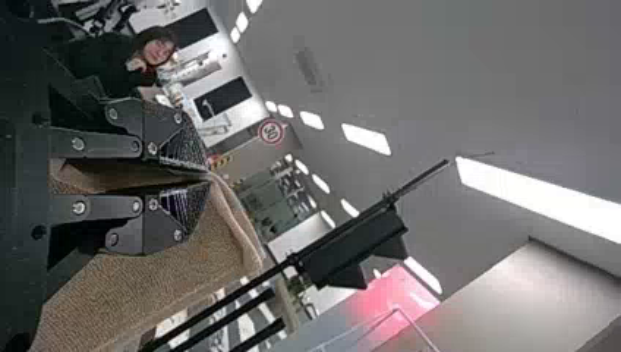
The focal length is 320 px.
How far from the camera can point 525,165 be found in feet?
7.03

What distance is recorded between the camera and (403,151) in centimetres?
377.7

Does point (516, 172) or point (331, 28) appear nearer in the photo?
point (516, 172)

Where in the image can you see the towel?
[175,279]

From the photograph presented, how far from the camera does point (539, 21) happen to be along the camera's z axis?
1639 millimetres

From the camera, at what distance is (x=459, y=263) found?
3.71 m

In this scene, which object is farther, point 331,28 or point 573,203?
point 331,28

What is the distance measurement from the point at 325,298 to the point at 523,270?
880.1cm

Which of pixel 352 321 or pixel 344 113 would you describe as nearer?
pixel 352 321

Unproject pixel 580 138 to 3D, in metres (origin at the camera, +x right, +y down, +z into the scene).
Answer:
(1.432, -0.194, 1.699)

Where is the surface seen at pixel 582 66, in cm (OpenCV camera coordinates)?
(130.9, -52.9, 154.6)

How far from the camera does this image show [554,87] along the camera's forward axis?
1715 mm

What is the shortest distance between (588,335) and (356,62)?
312.2 cm

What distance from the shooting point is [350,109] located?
4520mm

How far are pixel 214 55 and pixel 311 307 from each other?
7.76 m

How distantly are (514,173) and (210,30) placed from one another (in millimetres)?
7841

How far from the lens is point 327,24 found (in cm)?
386.2

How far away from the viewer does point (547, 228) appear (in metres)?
2.16
